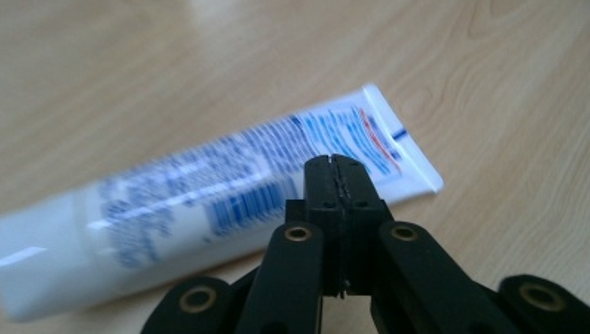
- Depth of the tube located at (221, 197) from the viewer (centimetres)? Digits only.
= 11.2
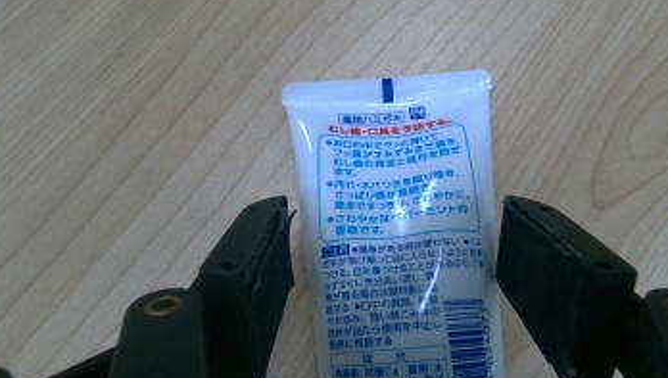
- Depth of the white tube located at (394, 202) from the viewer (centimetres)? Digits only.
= 11.3
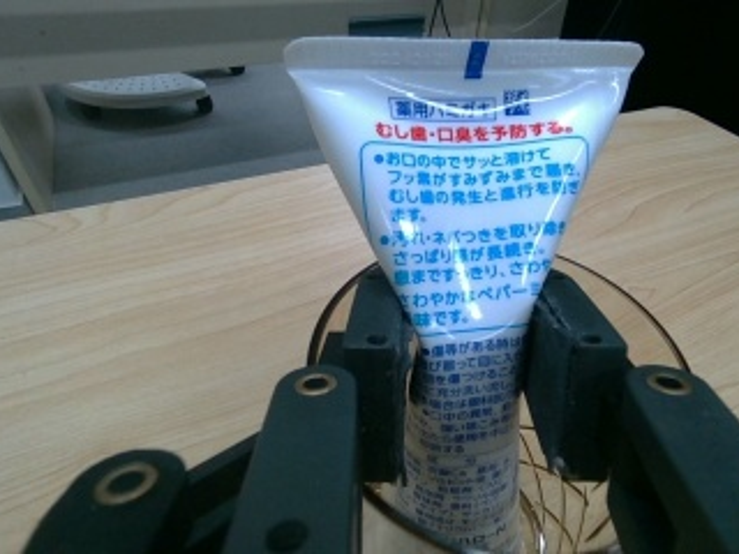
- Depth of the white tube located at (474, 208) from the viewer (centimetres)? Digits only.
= 8.7
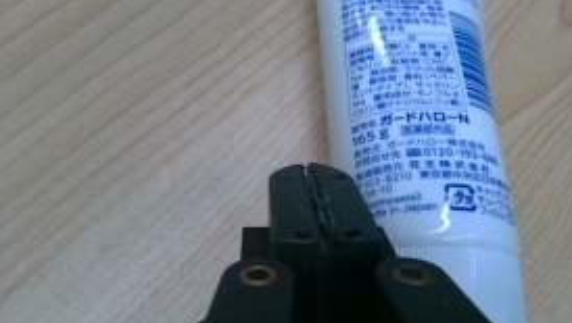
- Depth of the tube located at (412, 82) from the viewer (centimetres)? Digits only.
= 11.7
